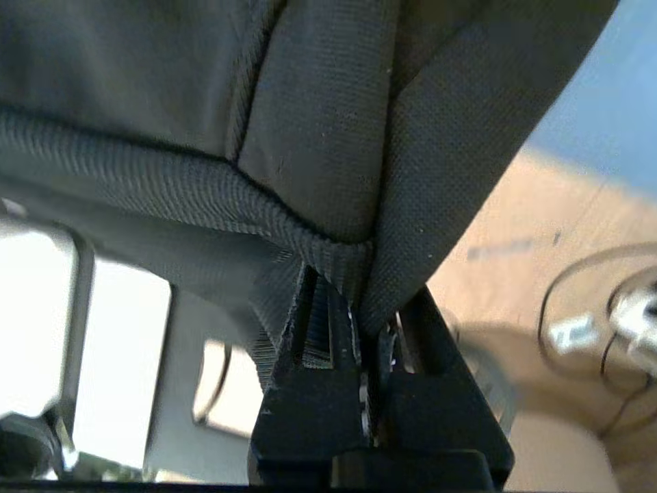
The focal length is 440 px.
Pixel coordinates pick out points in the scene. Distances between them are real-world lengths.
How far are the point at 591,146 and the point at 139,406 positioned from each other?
32.5cm

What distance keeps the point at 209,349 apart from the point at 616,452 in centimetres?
109.5

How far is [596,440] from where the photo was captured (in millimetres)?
958

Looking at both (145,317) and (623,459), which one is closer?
(145,317)

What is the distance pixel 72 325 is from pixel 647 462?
122.7 centimetres

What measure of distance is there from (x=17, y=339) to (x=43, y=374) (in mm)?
40

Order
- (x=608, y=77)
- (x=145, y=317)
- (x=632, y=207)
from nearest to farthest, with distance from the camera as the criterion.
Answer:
(x=608, y=77)
(x=145, y=317)
(x=632, y=207)

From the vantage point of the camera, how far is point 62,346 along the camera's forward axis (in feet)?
0.994

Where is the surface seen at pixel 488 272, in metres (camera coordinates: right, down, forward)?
(0.326, 0.052, 0.905)

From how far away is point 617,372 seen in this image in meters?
0.943

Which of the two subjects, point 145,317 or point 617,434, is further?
point 617,434

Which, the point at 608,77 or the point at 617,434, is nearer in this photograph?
the point at 608,77

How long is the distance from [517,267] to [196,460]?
751mm

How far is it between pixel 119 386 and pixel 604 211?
0.859m

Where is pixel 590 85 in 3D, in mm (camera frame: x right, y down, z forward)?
(117, -73, 200)

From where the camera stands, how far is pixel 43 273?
266 millimetres

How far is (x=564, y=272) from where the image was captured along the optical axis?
2.890ft

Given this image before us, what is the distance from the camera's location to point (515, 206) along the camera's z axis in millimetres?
850

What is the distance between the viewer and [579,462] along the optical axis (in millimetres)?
875

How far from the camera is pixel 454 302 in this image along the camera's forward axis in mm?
941

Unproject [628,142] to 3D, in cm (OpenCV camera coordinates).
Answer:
(14.9, -5.2, 22.1)

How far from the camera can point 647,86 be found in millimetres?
193

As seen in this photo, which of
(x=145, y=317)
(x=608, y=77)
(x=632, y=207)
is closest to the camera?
(x=608, y=77)
